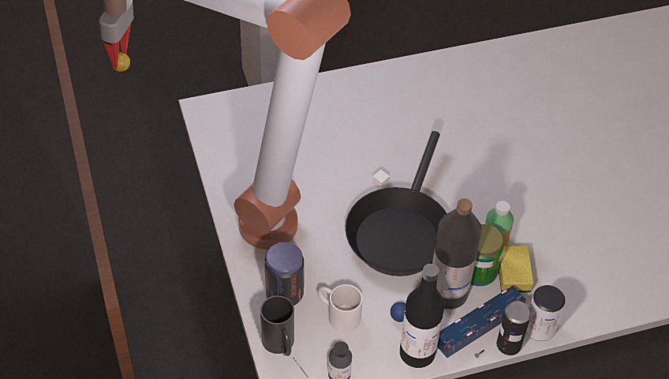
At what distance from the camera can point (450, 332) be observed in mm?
2360

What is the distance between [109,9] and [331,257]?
72.0 cm

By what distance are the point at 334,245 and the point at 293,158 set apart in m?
0.310

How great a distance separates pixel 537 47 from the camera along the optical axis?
2.960m

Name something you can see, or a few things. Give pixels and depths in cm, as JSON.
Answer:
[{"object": "bottle", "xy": [457, 253], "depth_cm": 228.3}]

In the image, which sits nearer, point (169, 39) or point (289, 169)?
point (289, 169)

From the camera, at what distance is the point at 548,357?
3.192 m

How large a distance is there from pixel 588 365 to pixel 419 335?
3.582ft

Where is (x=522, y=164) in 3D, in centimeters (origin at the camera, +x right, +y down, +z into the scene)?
(45.0, -5.9, 270.7)

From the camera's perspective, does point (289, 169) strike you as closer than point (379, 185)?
Yes

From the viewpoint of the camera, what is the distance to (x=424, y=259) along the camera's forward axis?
2520 mm

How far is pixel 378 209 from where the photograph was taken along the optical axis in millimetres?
2601

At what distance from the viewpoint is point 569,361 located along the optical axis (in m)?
3.186

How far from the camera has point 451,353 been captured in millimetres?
2363

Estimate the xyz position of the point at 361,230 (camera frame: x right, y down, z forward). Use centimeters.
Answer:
(6.2, 9.2, 256.6)

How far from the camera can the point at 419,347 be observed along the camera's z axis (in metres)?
2.286

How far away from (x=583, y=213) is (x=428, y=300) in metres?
0.607

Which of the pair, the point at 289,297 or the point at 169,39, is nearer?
the point at 289,297
